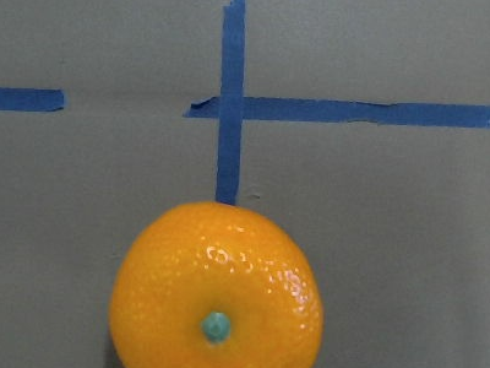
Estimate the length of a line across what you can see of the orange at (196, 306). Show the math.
Physical size ≈ 7.2 cm
Endpoints: (110, 306), (321, 306)
Size in the image = 321 - 110 = 211 px
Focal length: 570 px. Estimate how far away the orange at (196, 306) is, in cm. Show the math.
Depth = focal length · physical size / size in the image = 570 · 7.2 / 211 = 19.5 cm
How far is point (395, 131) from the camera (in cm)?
24.4
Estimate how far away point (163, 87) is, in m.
0.247
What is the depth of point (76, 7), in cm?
25.2
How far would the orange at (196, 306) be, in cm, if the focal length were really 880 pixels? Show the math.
Depth = focal length · physical size / size in the image = 880 · 7.2 / 211 = 30.0 cm
